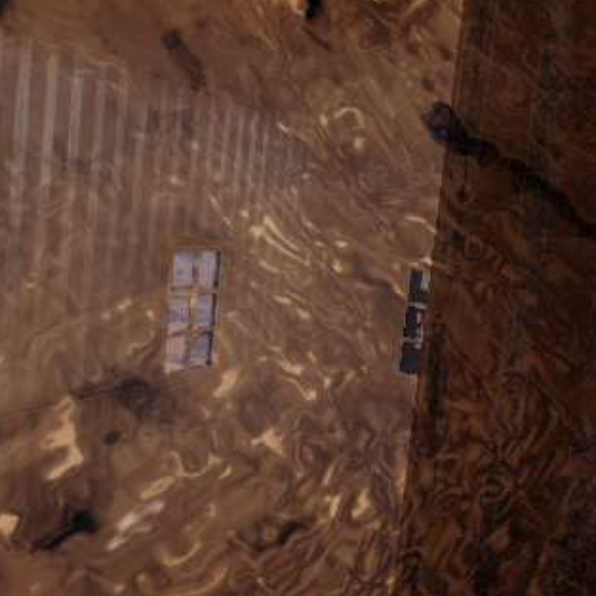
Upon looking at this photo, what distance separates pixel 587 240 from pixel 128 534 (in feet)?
15.1

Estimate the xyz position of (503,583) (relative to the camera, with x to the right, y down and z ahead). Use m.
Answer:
(0.59, 0.81, 1.73)

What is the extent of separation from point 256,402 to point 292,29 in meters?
4.72

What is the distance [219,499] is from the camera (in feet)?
18.8

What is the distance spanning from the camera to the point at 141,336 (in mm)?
6072

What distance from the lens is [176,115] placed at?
5915mm

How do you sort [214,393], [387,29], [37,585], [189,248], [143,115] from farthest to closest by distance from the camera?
[214,393] > [189,248] > [143,115] > [37,585] > [387,29]

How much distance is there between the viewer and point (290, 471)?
21.2 ft

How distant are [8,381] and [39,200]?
4.70 feet

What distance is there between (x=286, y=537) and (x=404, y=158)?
14.3 feet

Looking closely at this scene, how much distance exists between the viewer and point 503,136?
1640mm

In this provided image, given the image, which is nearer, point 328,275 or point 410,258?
point 410,258

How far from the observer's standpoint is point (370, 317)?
7554mm

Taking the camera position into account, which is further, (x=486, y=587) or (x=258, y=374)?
(x=258, y=374)

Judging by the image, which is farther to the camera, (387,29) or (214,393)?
(214,393)

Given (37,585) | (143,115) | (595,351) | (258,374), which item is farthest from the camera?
(258,374)

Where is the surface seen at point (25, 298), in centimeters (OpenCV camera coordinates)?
(-211, -2, 504)

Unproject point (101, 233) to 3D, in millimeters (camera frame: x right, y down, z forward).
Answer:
(-1685, -582, 5495)

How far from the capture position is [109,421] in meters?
5.89

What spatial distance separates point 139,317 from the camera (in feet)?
19.7

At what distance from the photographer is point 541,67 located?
157cm

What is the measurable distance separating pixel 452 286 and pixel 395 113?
573cm

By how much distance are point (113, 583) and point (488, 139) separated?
410 centimetres
